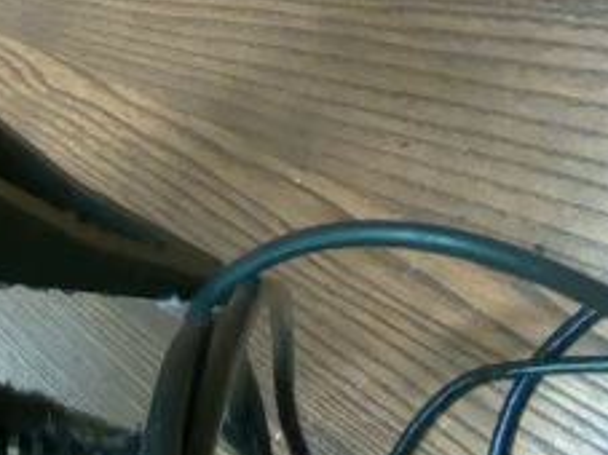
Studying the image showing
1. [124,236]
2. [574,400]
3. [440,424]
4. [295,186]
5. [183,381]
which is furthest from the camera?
[295,186]

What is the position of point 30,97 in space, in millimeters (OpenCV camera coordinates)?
(-133, -63, 410)

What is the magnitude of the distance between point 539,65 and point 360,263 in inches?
3.18

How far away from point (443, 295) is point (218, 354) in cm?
17.9

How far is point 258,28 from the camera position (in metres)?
0.331

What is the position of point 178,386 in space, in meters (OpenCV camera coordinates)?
(-0.014, 0.017, 0.094)

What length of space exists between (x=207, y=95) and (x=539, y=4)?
0.425 ft

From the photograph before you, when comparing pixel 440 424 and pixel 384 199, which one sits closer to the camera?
pixel 440 424

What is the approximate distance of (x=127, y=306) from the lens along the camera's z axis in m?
0.349

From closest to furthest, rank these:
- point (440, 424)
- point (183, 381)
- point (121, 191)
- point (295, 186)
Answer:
point (183, 381), point (440, 424), point (295, 186), point (121, 191)

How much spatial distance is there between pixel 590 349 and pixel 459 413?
4.2 centimetres

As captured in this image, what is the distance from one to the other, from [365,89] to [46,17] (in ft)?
0.632

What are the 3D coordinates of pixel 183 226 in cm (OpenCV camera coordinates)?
(-4.8, 0.0, 33.7)

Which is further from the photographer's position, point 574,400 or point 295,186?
point 295,186

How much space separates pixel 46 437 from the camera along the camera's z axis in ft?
0.558

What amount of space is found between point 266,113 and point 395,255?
0.252 feet

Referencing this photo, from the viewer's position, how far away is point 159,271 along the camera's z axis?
0.147 metres

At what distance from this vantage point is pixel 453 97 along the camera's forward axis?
0.915 ft

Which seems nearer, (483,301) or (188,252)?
(188,252)

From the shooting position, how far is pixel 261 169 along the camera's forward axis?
319 mm

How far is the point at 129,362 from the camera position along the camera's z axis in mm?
343

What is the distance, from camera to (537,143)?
0.261 metres

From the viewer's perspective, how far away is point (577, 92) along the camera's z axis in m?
0.257
